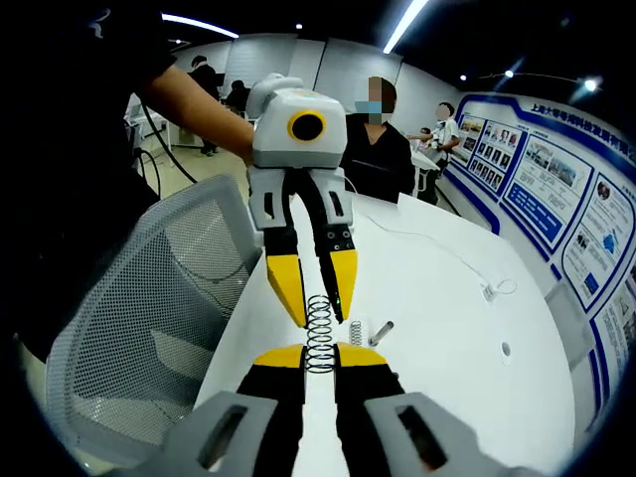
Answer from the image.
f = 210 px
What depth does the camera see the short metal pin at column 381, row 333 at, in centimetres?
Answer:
The short metal pin at column 381, row 333 sits about 27.2 cm away.
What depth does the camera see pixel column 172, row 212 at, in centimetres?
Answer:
Pixel column 172, row 212 sits about 22.6 cm away.
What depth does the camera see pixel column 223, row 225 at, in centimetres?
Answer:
Pixel column 223, row 225 sits about 31.9 cm away.
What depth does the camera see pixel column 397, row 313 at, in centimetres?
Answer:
Pixel column 397, row 313 sits about 35.2 cm away.
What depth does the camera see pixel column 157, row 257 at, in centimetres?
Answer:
Pixel column 157, row 257 sits about 20.9 cm away.
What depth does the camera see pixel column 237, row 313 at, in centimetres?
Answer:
Pixel column 237, row 313 sits about 28.4 cm away.
